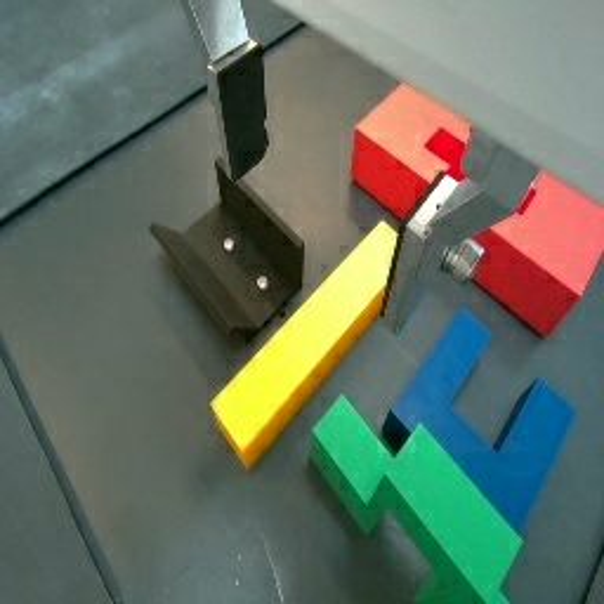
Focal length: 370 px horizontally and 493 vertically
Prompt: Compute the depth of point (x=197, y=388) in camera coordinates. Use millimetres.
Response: ~312 millimetres

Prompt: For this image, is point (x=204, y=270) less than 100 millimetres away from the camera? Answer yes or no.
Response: no

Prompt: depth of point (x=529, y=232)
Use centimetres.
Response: ~31.6 centimetres

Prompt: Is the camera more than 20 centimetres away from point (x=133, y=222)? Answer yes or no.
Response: yes

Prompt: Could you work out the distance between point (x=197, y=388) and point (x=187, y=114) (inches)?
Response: ~11.5 inches

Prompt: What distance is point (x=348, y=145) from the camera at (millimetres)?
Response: ~448 millimetres

